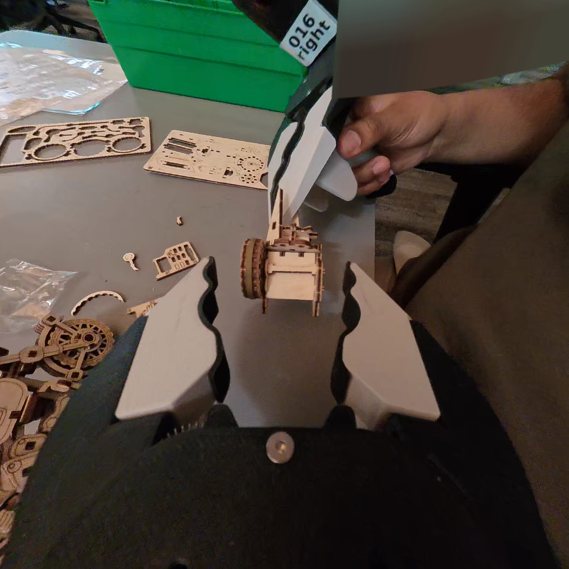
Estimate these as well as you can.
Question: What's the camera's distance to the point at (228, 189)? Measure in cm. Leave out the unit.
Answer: 27.0

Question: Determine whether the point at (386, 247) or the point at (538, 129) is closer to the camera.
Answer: point at (538, 129)

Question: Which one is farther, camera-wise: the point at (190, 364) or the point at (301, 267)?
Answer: point at (301, 267)

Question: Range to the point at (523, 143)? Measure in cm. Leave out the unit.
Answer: 24.7

